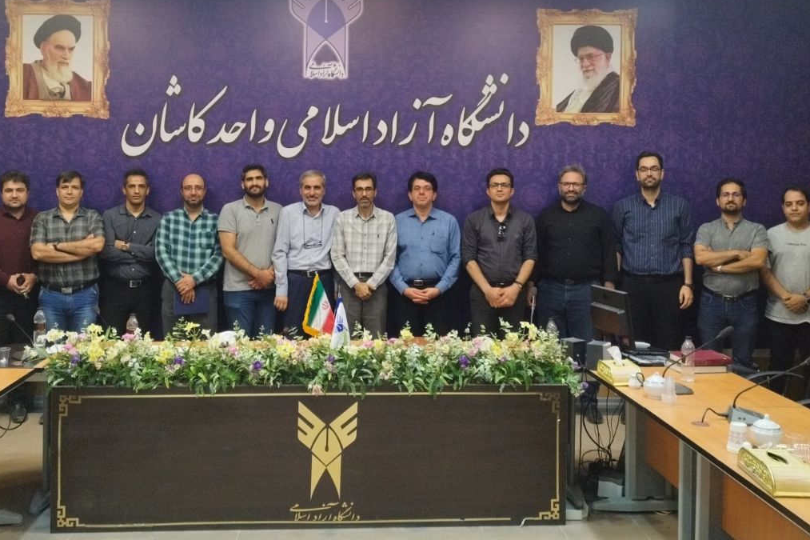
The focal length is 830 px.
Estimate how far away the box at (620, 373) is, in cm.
410.4
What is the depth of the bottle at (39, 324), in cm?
469.6
